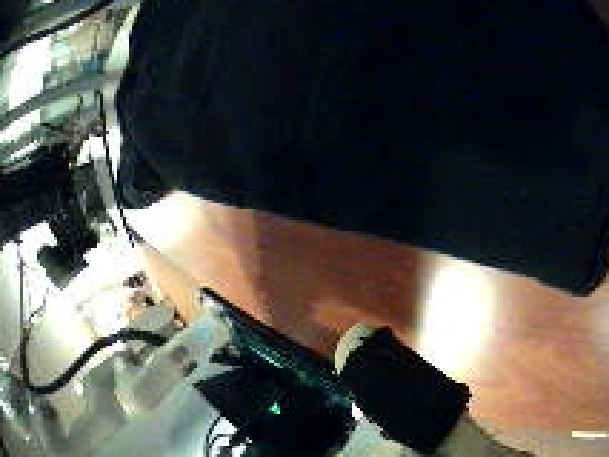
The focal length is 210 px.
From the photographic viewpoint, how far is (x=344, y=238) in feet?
0.46

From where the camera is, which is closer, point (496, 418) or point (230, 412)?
point (496, 418)

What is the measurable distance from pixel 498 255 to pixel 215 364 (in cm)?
67.4

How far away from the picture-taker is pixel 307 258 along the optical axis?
0.553 ft

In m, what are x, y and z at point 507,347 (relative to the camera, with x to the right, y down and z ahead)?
(0.128, 0.075, 0.086)

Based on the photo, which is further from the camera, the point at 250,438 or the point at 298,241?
the point at 250,438

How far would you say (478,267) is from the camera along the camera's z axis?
0.09 m

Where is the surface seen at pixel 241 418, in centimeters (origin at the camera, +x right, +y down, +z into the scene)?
(-15.8, 41.6, 36.7)

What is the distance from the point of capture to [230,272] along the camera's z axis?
265 millimetres

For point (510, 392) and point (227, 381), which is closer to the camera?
point (510, 392)

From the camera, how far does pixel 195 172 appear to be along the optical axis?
0.17 meters

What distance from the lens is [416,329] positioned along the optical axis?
0.420 feet

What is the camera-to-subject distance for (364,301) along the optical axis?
148mm

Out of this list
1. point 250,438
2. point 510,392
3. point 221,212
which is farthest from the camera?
point 250,438

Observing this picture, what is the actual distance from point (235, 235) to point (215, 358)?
0.48 meters

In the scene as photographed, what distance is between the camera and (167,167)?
18.5 cm

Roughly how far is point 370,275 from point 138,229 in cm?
72.3

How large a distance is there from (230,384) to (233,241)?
48.7 centimetres

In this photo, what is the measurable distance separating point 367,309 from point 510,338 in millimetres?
103

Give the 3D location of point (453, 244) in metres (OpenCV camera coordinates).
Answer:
(0.074, 0.007, 0.092)

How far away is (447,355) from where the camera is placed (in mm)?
117

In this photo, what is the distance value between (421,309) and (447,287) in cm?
2.6

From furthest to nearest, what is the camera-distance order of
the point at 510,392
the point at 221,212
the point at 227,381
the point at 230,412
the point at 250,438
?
the point at 227,381 > the point at 230,412 > the point at 250,438 > the point at 221,212 > the point at 510,392
